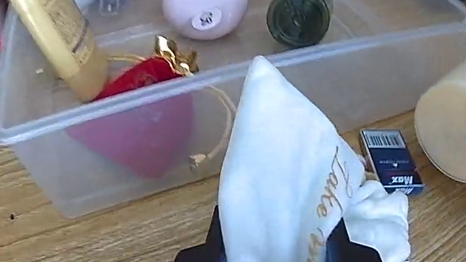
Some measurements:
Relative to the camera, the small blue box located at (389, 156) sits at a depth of 21 centimeters.
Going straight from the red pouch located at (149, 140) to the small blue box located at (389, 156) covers 13 centimeters.
